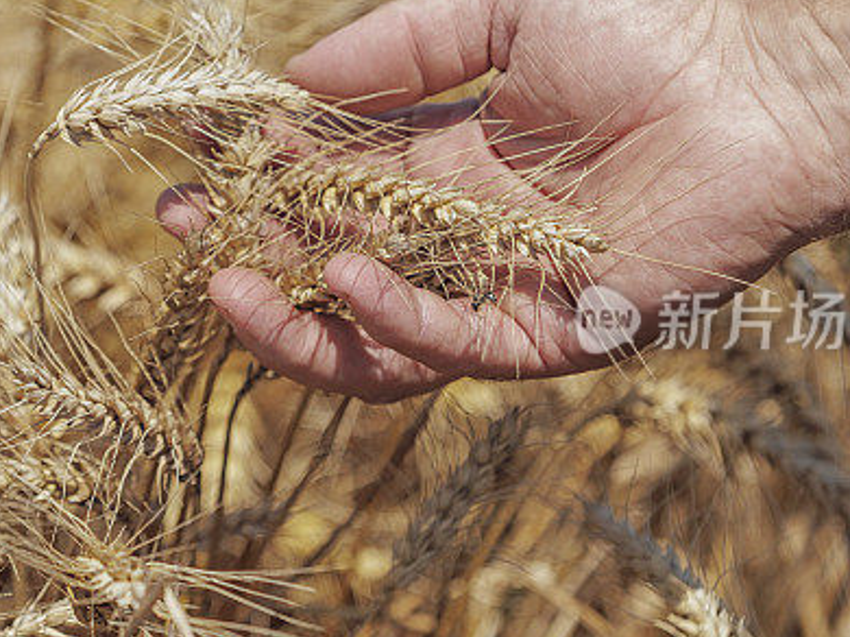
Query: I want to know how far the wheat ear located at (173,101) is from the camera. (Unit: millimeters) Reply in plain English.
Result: Somewhere near 414 millimetres.
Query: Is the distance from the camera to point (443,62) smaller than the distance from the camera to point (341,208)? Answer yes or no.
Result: no
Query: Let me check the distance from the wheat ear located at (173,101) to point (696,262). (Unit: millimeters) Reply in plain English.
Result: Estimated: 179 millimetres.
